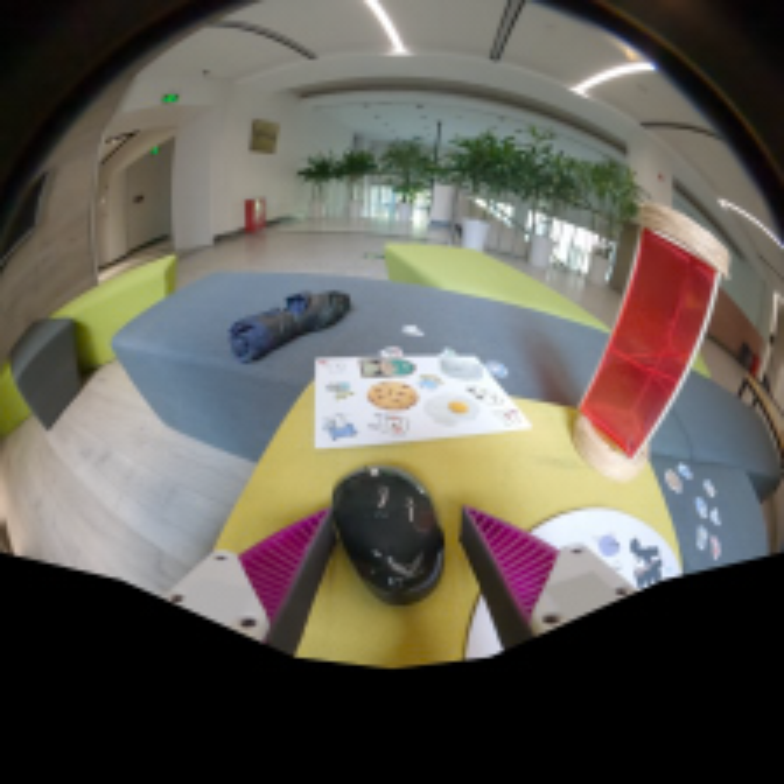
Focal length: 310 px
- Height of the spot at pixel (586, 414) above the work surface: 2.7 cm
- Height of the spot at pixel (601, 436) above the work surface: 2.4 cm
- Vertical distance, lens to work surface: 19.6 cm
